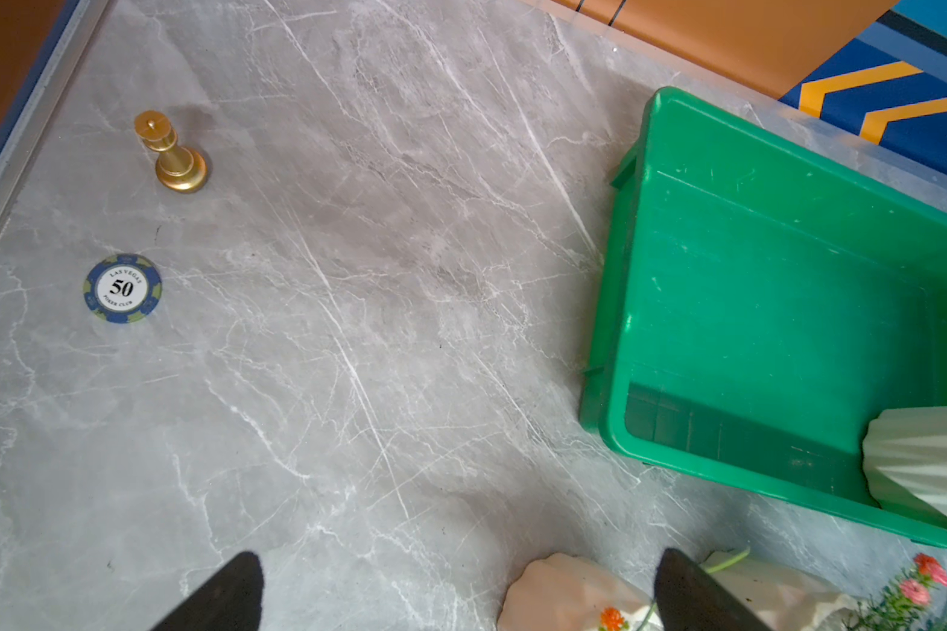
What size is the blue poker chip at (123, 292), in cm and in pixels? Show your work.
Real size ≈ 4.1 cm
Edges: (123, 254), (123, 323)
Size in the image = 323 - 254 = 69 px
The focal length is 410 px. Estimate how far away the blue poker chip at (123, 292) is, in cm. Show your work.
Distance from the camera = focal length × real size / size in the image = 410 × 4.1 / 69 = 24.4 cm
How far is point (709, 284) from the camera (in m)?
0.34
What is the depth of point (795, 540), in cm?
31.8
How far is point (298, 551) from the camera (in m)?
0.24
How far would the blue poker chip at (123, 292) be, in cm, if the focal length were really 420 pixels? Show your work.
Distance from the camera = focal length × real size / size in the image = 420 × 4.1 / 69 = 25.0 cm
